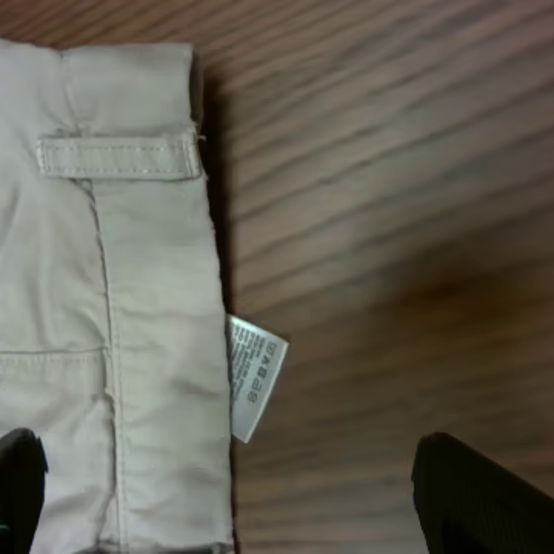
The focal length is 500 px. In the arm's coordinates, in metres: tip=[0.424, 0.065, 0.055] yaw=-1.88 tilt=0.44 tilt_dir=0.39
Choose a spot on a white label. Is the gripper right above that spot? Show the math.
White label: at (257, 348)
Going straight down, the gripper lands at: (288, 368)
Error right in the image ≈ -0.010 m
Error up in the image ≈ 0.006 m
Image right, in the arm's axes = (cos(yaw), sin(yaw)) = (cos(-1.88), sin(-1.88)) = (-0.304, -0.953)
Image up, in the arm's axes = (-sin(yaw), cos(yaw)) = (0.953, -0.304)
Move = error right · image right + error up · image up = -0.010 · (-0.304, -0.953) + 0.006 · (0.953, -0.304) = (0.009, 0.008) m
Target = tip + move = (0.424, 0.065) + (0.009, 0.008) = (0.433, 0.073) m
Distance to move = √(0.009² + 0.008²) = 0.012 m
Lined up (within 0.02 m)? 0.012 < 0.02, so yes
